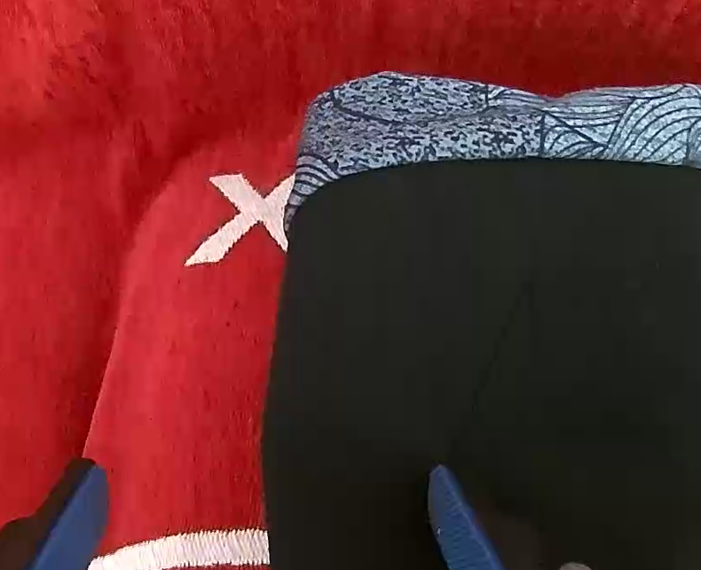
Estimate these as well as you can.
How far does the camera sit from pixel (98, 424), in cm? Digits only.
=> 20.7
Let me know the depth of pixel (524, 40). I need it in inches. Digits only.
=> 8.0
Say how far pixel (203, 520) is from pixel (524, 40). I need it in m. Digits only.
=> 0.225
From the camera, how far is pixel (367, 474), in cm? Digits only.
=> 11.5
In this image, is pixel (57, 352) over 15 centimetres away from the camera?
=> yes
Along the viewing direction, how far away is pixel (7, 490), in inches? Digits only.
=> 7.3
